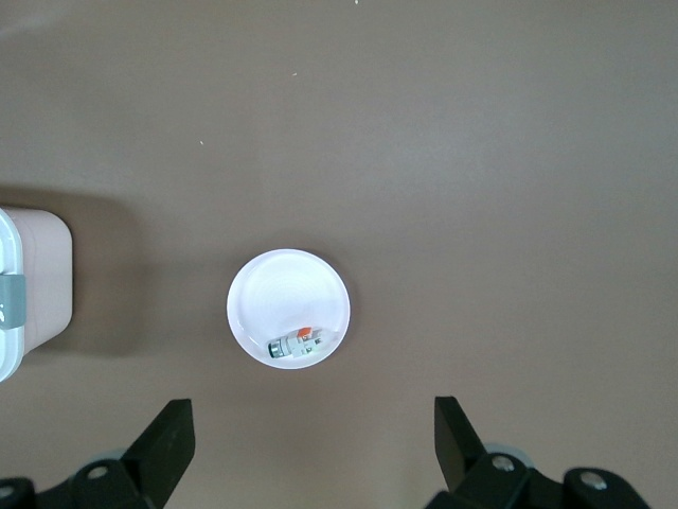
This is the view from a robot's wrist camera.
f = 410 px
The white plate is approximately 18 cm in width.
The white plate near [282, 292] lies at a distance from the white box near [32, 286] of about 32 cm.
